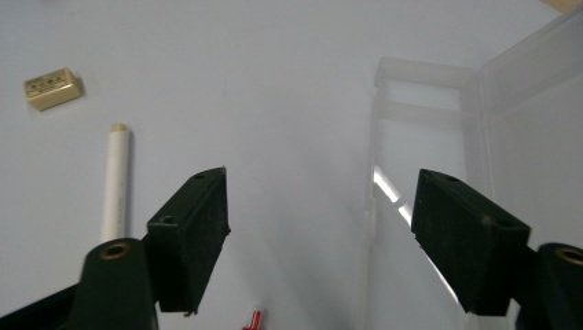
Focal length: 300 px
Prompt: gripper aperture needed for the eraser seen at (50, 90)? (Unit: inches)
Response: Approx. 0.9 inches

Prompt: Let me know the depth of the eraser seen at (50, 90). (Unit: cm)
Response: Approx. 22.2 centimeters

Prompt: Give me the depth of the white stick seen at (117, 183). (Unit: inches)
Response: Approx. 7.6 inches

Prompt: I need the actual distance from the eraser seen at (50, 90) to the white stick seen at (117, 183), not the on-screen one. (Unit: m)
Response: Approx. 0.100 meters

